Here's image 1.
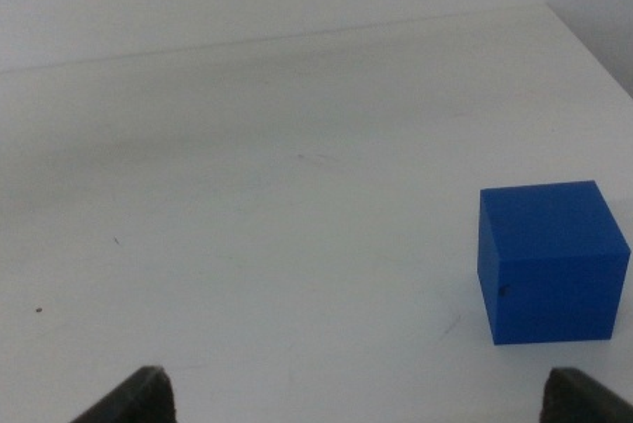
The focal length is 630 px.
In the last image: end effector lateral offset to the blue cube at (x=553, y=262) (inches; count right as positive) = 3.3
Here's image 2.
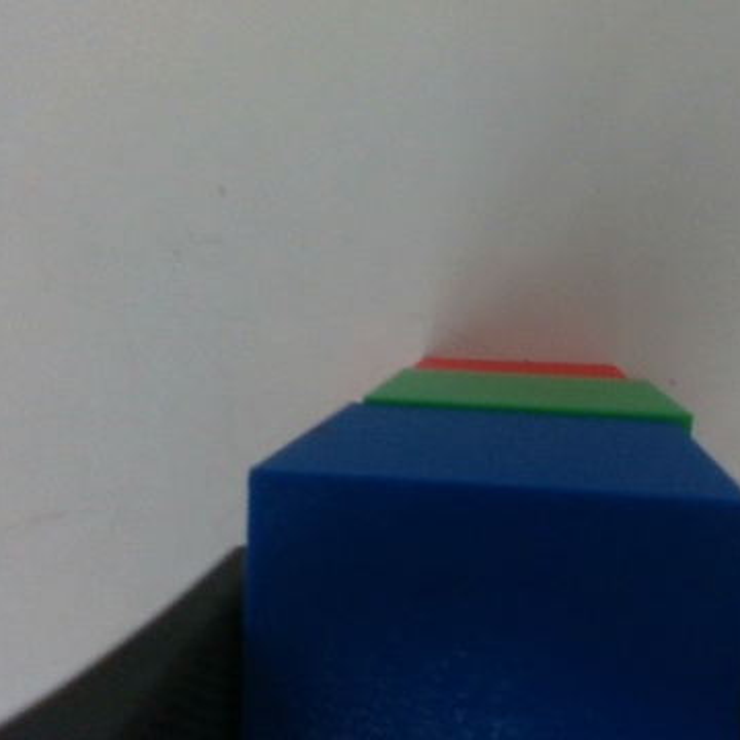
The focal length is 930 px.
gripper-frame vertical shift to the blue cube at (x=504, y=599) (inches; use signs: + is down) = -0.6
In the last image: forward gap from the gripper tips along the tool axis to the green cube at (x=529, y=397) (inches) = 2.2
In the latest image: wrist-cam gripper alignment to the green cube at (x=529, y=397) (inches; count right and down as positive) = 0.3, -0.3
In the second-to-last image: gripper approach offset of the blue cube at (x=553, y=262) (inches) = 5.4
